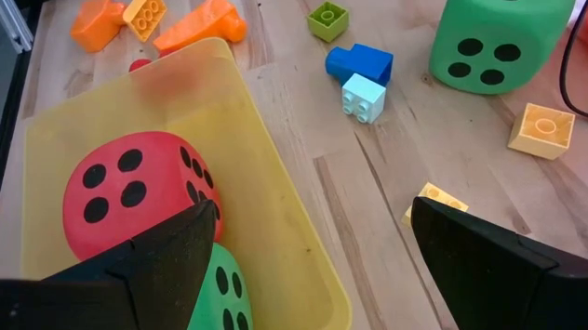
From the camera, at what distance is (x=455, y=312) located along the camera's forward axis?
0.301ft

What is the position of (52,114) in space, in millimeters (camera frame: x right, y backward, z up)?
(-207, -256, 43)

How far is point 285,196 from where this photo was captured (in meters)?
0.259

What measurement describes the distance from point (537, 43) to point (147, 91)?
318 mm

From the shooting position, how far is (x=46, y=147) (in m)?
0.256

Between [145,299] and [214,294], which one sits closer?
[145,299]

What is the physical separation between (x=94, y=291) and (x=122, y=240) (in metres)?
0.141

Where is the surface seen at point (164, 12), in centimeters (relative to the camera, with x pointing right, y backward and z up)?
(-17.5, -40.5, 20.6)

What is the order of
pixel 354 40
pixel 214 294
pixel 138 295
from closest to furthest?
pixel 138 295 < pixel 214 294 < pixel 354 40

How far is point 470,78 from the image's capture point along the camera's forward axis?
0.258 m

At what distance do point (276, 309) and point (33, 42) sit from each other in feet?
1.647

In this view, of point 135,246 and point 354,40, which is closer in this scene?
point 135,246

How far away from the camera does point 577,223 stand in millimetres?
213

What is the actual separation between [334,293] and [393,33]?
0.267 meters

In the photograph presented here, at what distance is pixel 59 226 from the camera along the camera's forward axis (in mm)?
229

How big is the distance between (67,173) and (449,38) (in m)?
0.341

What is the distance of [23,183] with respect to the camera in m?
0.221

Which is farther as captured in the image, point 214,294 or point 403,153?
point 403,153

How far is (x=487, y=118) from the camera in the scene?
0.260 meters

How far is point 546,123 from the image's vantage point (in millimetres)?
227

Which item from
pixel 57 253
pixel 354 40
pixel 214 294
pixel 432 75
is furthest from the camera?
pixel 354 40

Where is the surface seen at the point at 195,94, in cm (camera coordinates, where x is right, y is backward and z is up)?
(-10.1, -31.1, 7.3)

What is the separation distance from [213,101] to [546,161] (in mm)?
301
